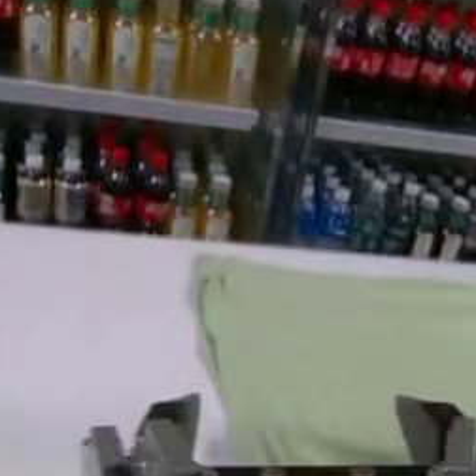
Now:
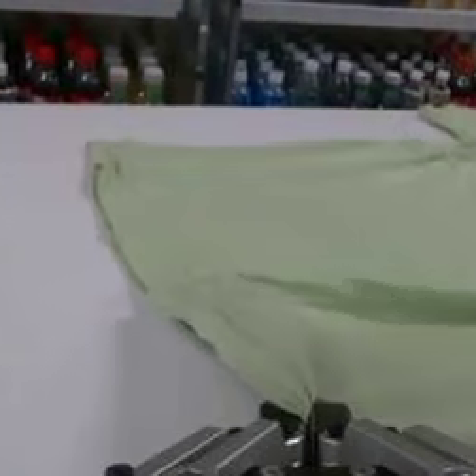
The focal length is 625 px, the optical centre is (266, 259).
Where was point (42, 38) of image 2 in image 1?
[117, 138]
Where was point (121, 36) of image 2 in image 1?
[193, 142]
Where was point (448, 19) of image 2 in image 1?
out of view
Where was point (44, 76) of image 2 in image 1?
[115, 175]
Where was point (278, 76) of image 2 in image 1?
[344, 194]
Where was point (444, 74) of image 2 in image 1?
out of view
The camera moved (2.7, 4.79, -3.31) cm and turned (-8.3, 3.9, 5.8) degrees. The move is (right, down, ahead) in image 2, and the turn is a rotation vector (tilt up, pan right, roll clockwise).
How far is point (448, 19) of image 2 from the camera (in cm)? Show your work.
Match in image 1: out of view, so can't triangulate
Estimated depth ≈ 137.6 cm
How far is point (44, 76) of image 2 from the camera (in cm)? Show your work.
Match in image 1: (115, 175)
Lens distortion: small
Without the rotation = (115, 175) rotated by (8.3, -3.9, -5.8) degrees = (51, 97)
Disparity in y = 97 - 76 = 21 px
Pixels from centre = 97 - 259 = -162 px
Depth = (focal length × move down - pixels from centre × move ahead) / disparity = (625 × 4.79 - (-162) × (-3.31)) / 21 = (2993.75 - 536.22) / 21 = 2457.53 / 21 = 117.0 cm
